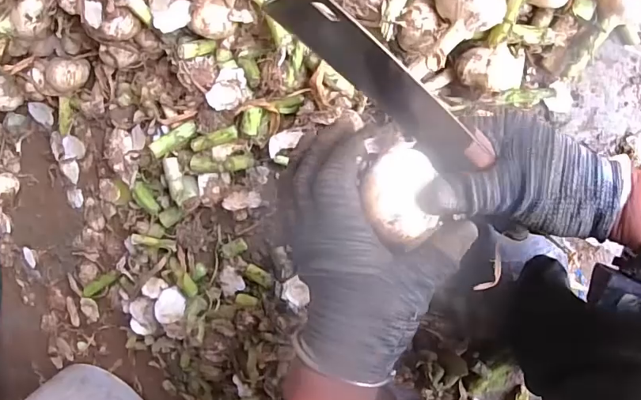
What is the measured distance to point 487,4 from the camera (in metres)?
0.371

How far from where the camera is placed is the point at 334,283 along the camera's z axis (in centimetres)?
28.2

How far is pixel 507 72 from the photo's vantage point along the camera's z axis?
16.82 inches

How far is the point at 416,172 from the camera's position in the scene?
287 mm

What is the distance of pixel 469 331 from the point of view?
50.3 centimetres

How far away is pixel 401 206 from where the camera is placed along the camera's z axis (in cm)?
27.9

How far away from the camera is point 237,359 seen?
54.2 centimetres

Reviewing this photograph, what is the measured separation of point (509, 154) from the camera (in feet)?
0.910

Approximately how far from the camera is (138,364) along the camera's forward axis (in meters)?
0.615
